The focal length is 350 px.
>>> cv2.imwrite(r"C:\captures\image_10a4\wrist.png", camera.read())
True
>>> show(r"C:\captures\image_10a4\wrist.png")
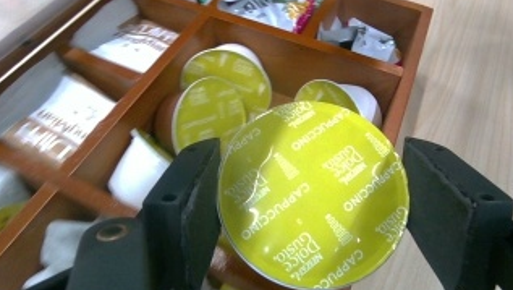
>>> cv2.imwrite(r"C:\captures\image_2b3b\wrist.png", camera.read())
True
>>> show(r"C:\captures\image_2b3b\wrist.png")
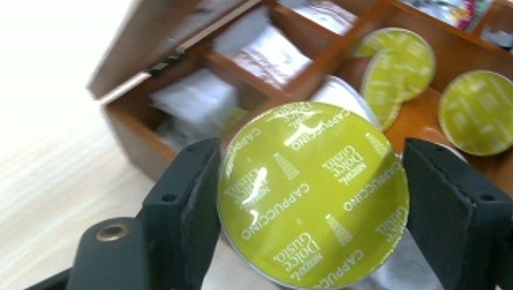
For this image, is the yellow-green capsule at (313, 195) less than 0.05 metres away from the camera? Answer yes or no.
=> No.
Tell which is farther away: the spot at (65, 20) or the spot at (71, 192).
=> The spot at (65, 20).
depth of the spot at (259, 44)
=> 0.228 metres.
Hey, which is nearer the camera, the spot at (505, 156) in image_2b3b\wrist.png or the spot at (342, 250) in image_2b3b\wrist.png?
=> The spot at (342, 250) in image_2b3b\wrist.png.
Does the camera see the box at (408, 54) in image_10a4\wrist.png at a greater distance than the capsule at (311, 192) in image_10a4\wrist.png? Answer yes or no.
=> Yes.
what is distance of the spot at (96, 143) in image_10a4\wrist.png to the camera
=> 0.166 metres.
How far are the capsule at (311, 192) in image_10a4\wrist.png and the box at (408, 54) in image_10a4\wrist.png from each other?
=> 0.150 metres.
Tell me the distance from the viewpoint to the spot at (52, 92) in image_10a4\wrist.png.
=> 0.195 metres.
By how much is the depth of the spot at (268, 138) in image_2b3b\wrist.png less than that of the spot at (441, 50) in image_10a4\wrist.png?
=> 0.176 metres.
